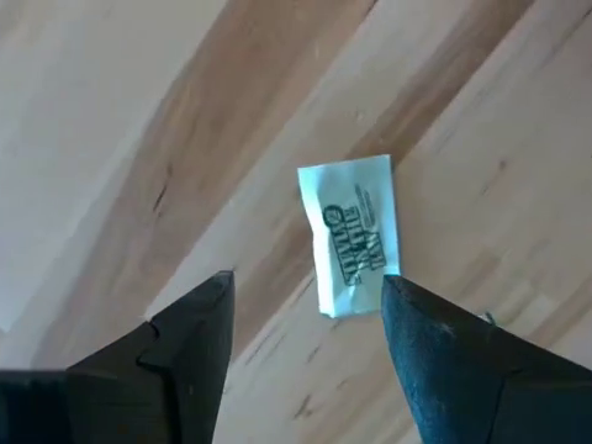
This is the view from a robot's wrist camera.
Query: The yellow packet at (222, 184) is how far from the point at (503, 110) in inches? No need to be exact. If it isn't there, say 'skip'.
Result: skip
Query: Where in the image do you see the single packet, and how far from the camera (in inches)? If it isn't there, say 'skip'.
Result: (350, 234), 6 inches
Query: What's the z-distance of the point at (280, 248) from the camera in inches? No need to be exact.
Result: ~6 inches
